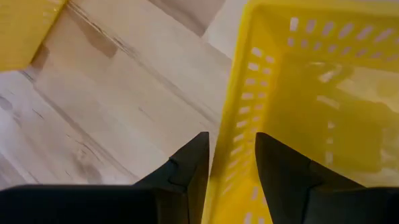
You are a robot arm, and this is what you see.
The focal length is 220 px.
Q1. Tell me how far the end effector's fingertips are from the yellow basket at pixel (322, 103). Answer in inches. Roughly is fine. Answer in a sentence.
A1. The yellow basket at pixel (322, 103) is located 2 inches from the end effector's fingertips.

